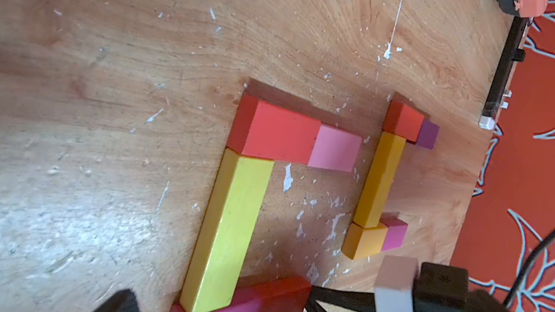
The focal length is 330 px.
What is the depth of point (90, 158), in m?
0.137
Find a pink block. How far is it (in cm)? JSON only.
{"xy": [335, 151], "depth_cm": 24.7}
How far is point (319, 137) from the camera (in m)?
0.228
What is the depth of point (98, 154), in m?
0.139
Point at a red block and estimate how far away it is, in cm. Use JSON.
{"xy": [272, 132], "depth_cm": 19.3}
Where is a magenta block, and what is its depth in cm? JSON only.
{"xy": [431, 130], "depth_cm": 38.4}
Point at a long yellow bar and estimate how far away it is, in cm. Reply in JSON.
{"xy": [243, 175], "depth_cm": 18.6}
